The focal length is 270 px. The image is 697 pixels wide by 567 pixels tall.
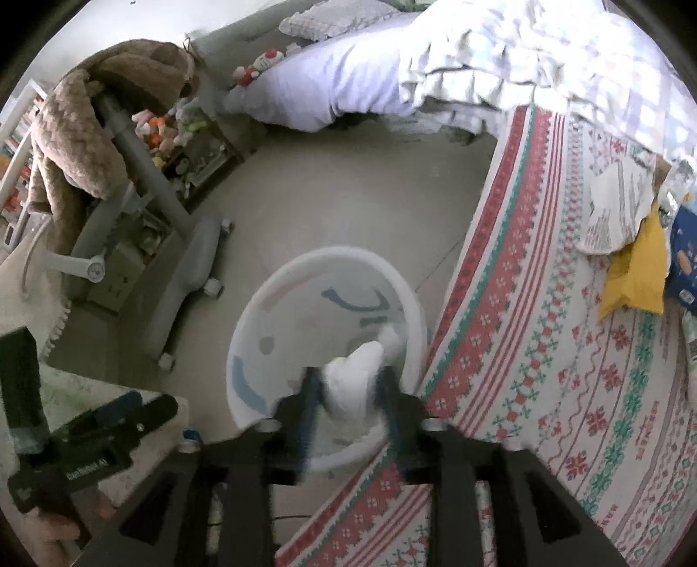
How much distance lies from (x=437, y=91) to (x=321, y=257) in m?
0.297

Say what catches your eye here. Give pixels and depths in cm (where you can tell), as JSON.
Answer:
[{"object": "soft crumpled white wad", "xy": [355, 386], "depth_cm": 10.8}, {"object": "yellow wrapper", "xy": [636, 275]}, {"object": "woven red-and-green rug", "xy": [566, 371], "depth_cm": 11.6}]

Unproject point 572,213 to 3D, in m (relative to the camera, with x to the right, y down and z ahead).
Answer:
(0.176, -0.073, 0.149)

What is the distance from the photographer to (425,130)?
66.7 centimetres

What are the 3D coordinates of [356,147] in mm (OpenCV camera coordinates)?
(23, -569, 848)

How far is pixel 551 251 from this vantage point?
14.8 cm

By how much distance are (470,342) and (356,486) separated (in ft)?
0.377

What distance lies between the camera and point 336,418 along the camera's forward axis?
0.113m

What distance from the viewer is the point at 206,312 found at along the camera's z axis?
0.775 meters

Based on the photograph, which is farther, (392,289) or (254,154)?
(254,154)

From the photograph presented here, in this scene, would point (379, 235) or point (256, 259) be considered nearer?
point (379, 235)

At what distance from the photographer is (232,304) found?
73.5 centimetres

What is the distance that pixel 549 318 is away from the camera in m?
0.133

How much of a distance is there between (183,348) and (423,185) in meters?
0.884

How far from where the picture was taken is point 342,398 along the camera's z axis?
0.109 meters

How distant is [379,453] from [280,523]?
473 millimetres

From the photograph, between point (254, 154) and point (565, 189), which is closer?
point (565, 189)

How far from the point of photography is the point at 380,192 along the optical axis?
690 mm
